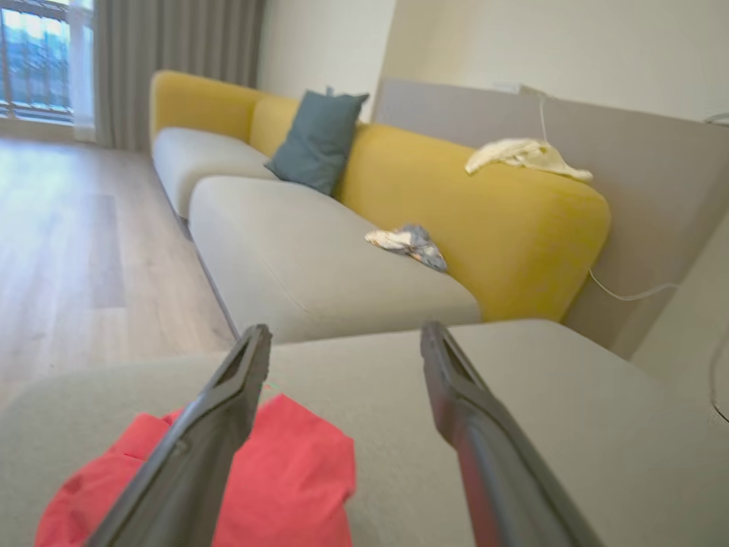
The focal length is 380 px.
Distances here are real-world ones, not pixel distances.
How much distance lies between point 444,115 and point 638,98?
64.5cm

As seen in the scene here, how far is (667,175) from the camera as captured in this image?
3.277 ft

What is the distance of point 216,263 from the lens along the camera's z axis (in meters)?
1.174

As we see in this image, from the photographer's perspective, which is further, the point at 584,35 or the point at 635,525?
the point at 584,35

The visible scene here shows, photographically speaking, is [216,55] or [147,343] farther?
[216,55]

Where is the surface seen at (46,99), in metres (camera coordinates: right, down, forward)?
(-2.529, -1.385, 2.776)

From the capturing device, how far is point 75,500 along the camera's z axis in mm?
242

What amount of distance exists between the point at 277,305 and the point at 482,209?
2.127 ft

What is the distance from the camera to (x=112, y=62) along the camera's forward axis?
110.28 inches

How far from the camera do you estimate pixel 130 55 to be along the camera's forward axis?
9.326ft

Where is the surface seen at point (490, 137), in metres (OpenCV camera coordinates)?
(0.455, -0.490, 1.391)

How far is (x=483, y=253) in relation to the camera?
107.8 centimetres

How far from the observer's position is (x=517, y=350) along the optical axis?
2.464 ft

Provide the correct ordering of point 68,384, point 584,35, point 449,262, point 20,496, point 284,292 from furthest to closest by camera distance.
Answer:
point 584,35, point 449,262, point 284,292, point 68,384, point 20,496

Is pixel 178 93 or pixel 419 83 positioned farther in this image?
pixel 178 93

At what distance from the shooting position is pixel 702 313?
3.601 ft

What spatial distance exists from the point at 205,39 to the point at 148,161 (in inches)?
47.41

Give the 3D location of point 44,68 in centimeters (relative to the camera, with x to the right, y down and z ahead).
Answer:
(-247.5, -158.8, 268.3)

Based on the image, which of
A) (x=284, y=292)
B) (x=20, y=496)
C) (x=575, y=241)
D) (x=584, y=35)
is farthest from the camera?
(x=584, y=35)

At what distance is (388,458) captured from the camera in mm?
421

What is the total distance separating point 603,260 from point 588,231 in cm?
16.2

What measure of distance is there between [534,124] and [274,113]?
1595 mm

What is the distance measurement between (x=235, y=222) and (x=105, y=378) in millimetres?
729
